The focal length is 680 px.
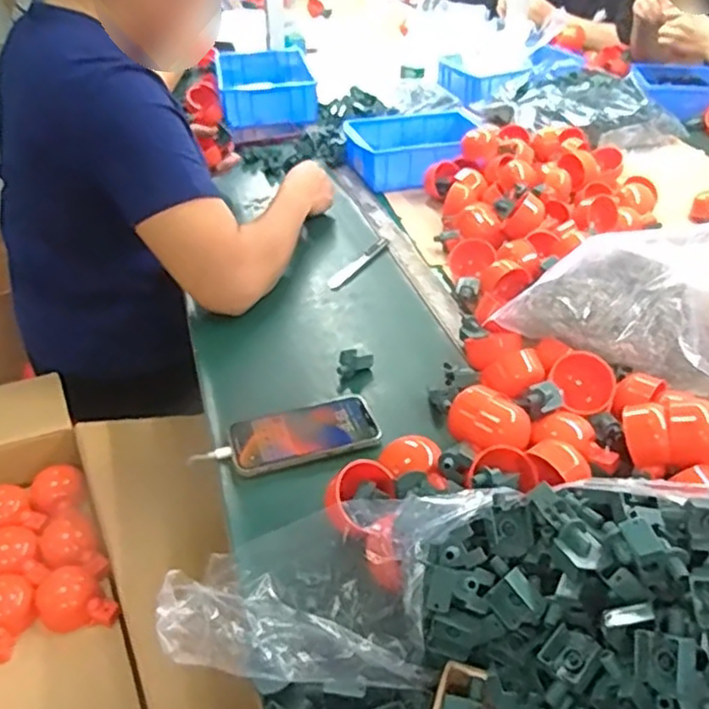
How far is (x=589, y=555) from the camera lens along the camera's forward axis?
1.439ft

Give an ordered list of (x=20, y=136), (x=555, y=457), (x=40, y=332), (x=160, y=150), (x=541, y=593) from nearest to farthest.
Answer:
1. (x=541, y=593)
2. (x=555, y=457)
3. (x=160, y=150)
4. (x=20, y=136)
5. (x=40, y=332)

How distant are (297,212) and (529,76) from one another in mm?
732

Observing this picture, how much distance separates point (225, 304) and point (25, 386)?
13.11 inches

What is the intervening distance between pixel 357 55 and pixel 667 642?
1.989m

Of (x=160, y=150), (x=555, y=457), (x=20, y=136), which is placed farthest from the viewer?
(x=20, y=136)

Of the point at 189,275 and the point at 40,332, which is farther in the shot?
the point at 40,332

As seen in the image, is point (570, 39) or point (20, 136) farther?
point (570, 39)

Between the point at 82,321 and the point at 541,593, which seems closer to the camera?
the point at 541,593

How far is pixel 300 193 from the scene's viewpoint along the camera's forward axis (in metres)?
0.983

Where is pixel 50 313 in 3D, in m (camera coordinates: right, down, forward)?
(-0.436, -0.059, 0.972)

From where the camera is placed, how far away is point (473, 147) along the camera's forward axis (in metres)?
1.130

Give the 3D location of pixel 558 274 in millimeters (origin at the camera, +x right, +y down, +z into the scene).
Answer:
(226, -89, 751)

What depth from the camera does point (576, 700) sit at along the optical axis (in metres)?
0.403

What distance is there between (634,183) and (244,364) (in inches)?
26.19

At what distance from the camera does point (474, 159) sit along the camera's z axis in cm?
113.3

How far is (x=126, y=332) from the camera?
97.3 centimetres

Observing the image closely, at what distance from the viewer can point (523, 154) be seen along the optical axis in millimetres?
1133

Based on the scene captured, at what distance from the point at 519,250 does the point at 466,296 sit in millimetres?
110

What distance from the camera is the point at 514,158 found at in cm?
109.1

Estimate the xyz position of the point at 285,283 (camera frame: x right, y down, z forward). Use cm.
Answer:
(-9.8, -10.0, 95.9)

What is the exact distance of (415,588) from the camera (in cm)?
47.5

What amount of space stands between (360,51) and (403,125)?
0.931 m
